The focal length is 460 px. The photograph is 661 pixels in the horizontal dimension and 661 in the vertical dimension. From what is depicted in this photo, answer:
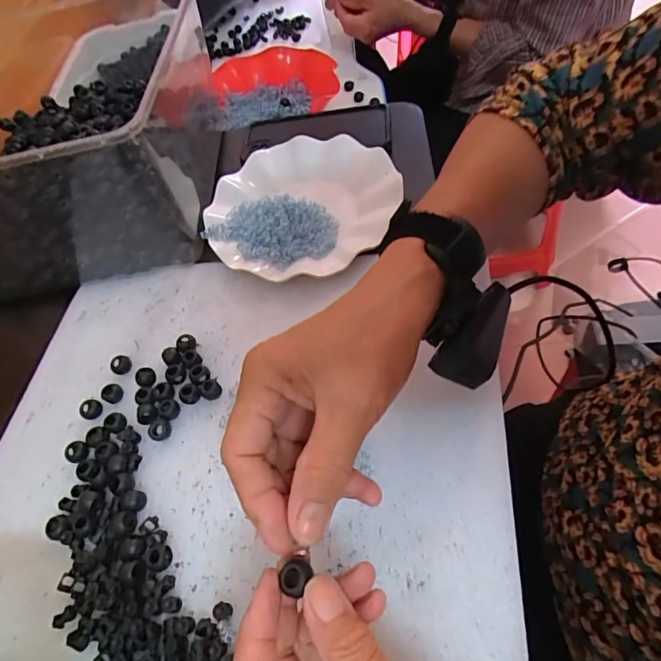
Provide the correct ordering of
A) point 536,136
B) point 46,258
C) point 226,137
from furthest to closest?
point 226,137, point 46,258, point 536,136

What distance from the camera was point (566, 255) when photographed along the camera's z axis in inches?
28.75

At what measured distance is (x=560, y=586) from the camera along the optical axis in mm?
351

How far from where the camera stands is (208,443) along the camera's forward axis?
0.326 metres

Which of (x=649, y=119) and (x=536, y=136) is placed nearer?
(x=649, y=119)

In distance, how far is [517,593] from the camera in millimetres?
245

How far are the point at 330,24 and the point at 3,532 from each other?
98.8 cm

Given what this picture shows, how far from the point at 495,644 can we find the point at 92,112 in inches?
23.53

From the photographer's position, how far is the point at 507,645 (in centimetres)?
23.4

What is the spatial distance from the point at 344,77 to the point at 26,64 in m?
0.611

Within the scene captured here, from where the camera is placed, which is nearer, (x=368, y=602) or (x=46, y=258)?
(x=368, y=602)

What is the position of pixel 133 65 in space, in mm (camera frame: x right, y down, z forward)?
(-341, -459, 792)

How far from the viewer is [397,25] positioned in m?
0.834

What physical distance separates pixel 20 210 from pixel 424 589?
1.642 ft

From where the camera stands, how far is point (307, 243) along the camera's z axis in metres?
0.413

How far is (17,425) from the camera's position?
0.367 metres

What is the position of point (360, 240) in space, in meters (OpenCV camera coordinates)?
(0.026, -0.080, 0.403)

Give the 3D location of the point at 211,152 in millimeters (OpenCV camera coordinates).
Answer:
(-135, -203, 521)

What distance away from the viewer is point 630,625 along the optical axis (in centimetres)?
28.3

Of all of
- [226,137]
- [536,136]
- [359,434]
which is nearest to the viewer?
[359,434]

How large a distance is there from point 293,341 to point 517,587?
182 mm

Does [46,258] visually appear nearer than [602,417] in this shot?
No

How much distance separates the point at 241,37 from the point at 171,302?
820mm
